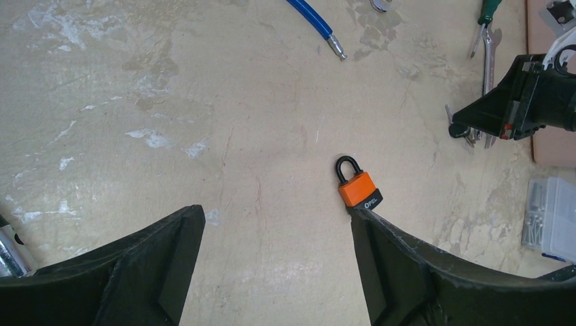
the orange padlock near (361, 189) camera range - 34.9 cm
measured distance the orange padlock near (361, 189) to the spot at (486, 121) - 21.2 cm
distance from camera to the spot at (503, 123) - 36.1 cm
